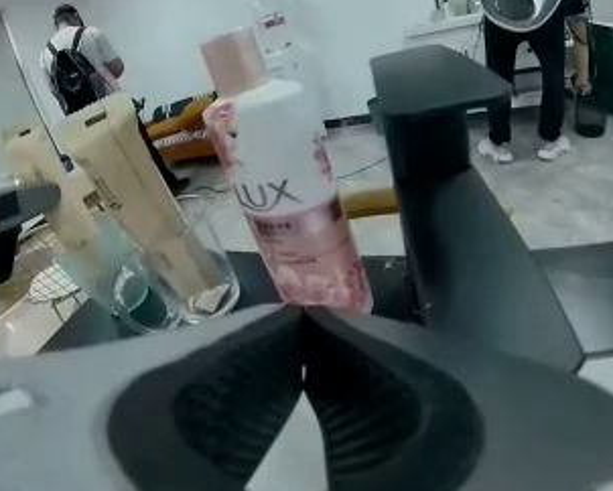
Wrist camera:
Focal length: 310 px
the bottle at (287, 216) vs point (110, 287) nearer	bottle at (287, 216)
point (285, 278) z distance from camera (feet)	0.7
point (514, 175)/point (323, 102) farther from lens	point (323, 102)
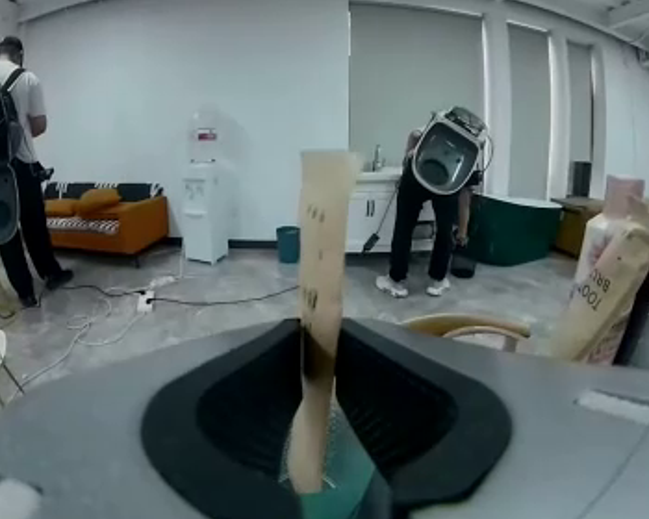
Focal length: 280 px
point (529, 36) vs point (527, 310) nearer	point (527, 310)
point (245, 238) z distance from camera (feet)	8.9
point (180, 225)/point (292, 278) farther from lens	point (180, 225)
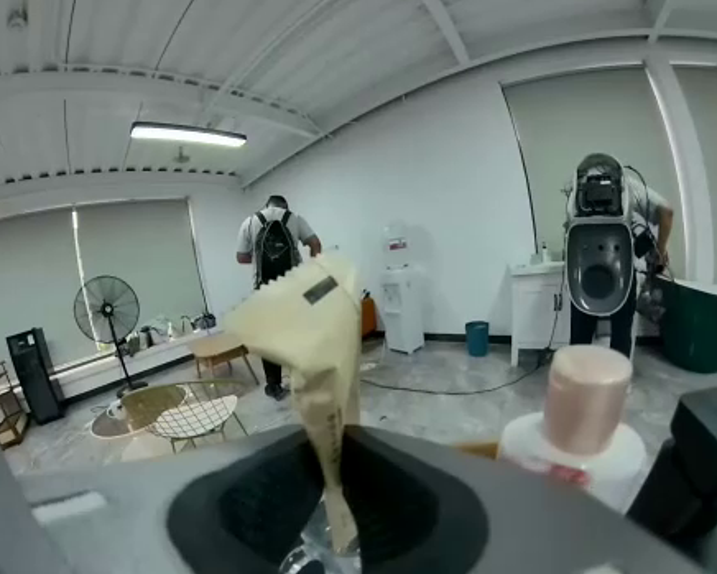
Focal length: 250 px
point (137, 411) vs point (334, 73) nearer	point (137, 411)
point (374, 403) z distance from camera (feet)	5.5
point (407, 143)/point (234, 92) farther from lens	point (407, 143)
